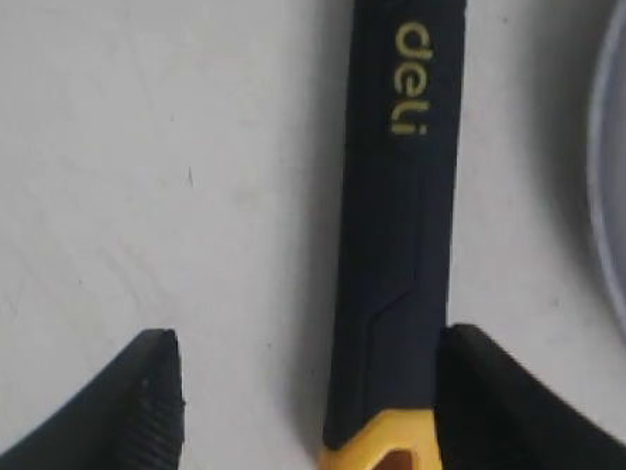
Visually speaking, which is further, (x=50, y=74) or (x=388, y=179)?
(x=50, y=74)

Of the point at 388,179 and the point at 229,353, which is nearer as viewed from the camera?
the point at 388,179

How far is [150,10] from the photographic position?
0.192 meters

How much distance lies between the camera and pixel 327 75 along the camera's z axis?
192 millimetres

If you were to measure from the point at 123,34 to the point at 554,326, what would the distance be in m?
0.147

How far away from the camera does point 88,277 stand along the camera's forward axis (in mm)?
204

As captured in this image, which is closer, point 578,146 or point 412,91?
point 412,91

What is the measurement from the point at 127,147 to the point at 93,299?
4.6 cm

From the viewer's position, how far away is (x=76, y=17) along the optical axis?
7.62 inches

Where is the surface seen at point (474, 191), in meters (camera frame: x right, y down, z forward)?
(0.045, -0.012, 0.194)

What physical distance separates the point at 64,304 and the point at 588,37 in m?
0.166

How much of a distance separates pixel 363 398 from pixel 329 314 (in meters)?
0.028

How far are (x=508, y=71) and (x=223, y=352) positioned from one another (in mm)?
113

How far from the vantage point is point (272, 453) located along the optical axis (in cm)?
20.8

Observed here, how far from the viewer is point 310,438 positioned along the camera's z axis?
20.7 cm

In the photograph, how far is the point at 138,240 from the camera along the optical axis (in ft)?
0.662

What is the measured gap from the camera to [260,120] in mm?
195

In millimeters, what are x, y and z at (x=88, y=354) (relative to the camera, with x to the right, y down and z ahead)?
(-66, 35, 207)

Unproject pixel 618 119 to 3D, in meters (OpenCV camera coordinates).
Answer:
(0.079, -0.030, 0.180)

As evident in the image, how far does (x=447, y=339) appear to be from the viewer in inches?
4.48

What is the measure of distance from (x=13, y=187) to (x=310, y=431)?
0.112 m
